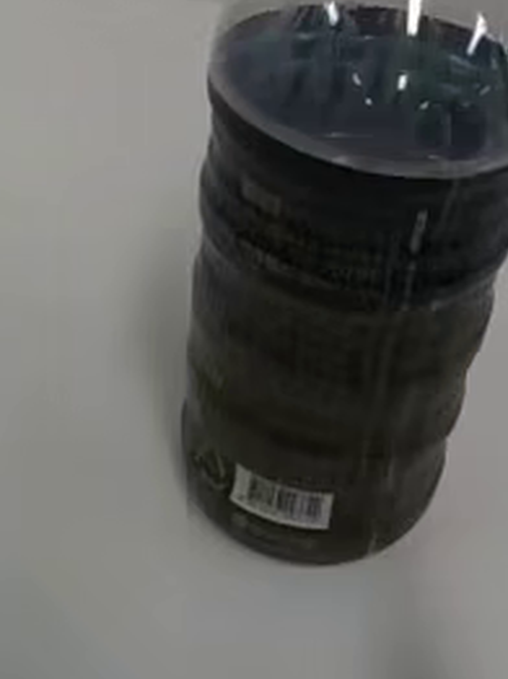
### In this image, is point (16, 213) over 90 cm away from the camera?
no

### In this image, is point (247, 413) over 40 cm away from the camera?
no

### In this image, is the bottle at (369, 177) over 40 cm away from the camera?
no

